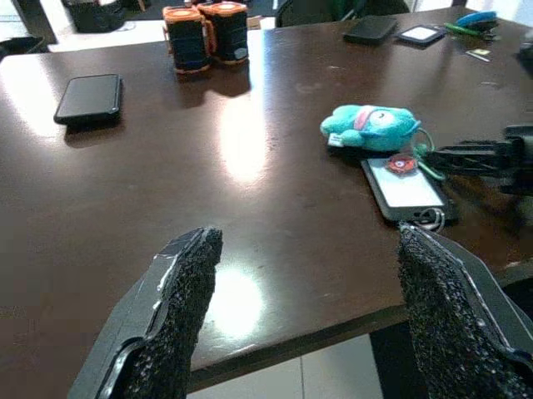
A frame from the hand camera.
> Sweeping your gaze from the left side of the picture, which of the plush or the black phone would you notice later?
the plush
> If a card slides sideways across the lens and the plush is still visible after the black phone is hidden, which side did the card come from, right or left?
left
